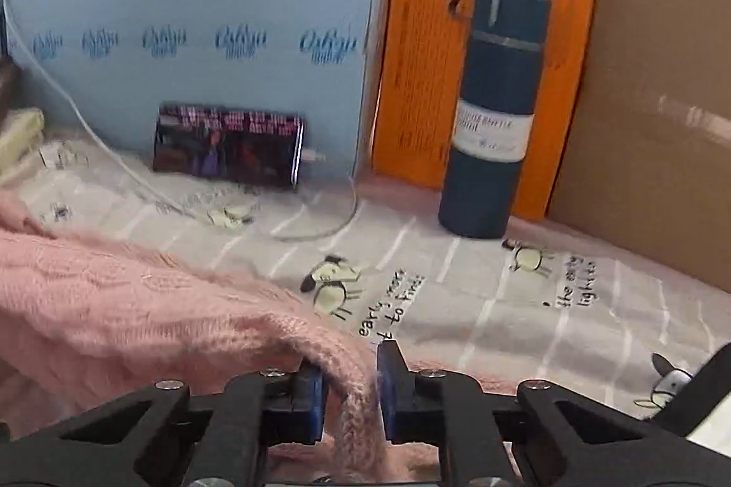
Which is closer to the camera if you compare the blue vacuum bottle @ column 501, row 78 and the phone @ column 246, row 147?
the blue vacuum bottle
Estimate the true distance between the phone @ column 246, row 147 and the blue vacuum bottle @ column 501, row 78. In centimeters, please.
approx. 24.5cm
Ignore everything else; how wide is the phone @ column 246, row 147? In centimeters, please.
approx. 7.0cm
